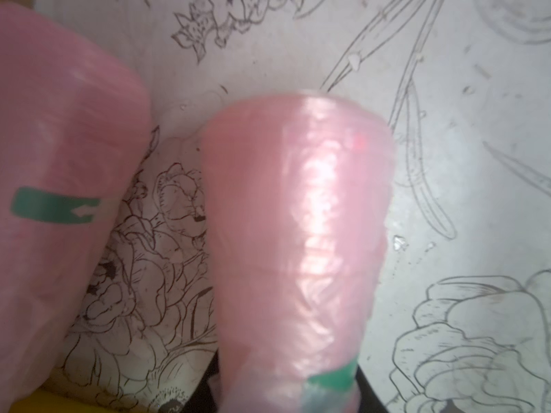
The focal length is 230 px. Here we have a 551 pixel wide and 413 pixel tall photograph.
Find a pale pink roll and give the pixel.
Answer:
(296, 250)

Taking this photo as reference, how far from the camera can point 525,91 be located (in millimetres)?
87

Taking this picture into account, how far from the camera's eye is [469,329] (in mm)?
109

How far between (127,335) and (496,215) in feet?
0.611

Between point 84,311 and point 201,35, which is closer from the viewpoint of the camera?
point 201,35

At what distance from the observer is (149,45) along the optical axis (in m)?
0.096

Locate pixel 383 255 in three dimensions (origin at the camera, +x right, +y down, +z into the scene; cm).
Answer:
(4.8, 2.0, 10.2)

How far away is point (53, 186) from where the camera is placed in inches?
2.89

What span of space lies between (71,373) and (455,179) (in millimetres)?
217

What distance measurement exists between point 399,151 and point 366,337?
85 millimetres

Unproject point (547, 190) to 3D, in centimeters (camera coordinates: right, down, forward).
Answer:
(11.6, -0.6, 9.4)

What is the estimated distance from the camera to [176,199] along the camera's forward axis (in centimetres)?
10.8

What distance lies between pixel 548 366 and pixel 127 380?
8.54 inches

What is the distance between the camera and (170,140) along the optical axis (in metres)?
0.103

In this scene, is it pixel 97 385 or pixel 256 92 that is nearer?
pixel 256 92

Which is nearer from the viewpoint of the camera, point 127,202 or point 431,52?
point 431,52

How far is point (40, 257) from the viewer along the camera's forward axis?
82 mm

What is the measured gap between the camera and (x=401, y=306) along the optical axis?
0.110 m
